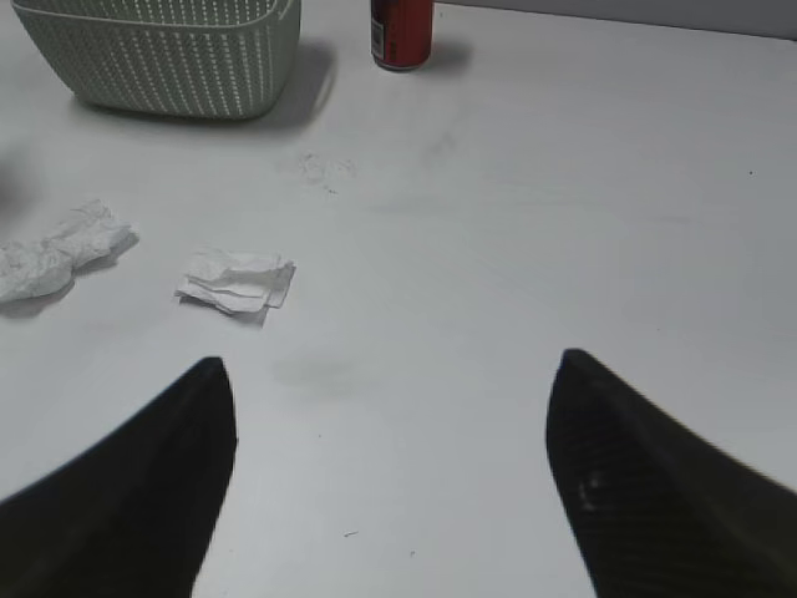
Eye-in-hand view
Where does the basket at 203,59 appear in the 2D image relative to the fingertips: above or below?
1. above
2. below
1
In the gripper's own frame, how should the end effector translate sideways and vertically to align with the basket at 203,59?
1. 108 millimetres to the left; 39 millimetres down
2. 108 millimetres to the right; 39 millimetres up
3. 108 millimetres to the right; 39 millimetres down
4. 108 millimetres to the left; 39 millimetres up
4
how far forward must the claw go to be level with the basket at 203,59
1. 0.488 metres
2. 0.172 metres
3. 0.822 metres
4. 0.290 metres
4
